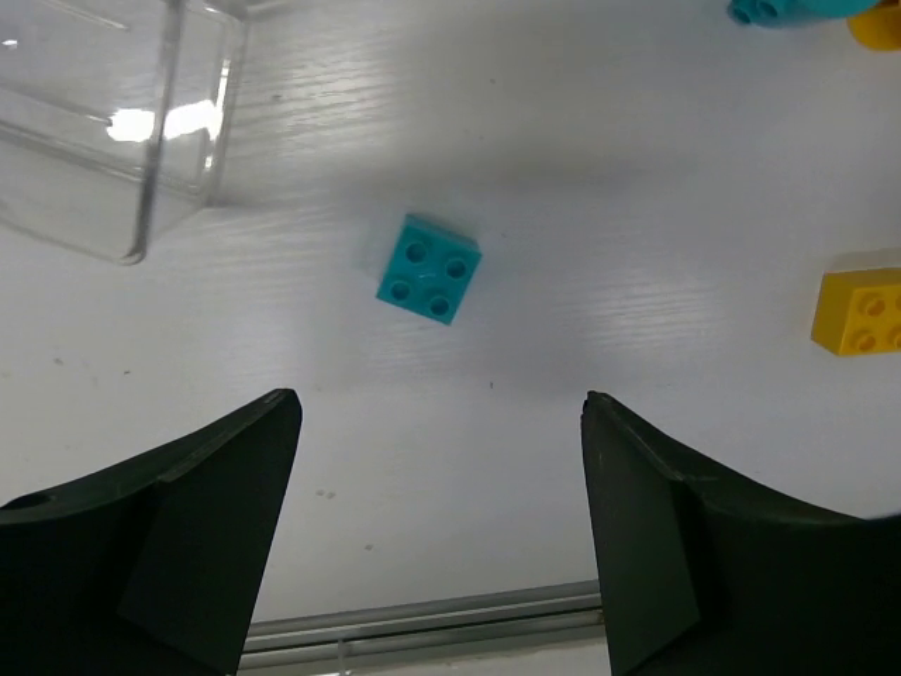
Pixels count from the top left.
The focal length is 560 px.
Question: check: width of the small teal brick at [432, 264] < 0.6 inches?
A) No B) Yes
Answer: A) No

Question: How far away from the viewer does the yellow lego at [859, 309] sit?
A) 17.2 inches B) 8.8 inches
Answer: B) 8.8 inches

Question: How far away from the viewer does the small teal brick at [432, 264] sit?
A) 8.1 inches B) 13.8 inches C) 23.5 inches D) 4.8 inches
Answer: A) 8.1 inches

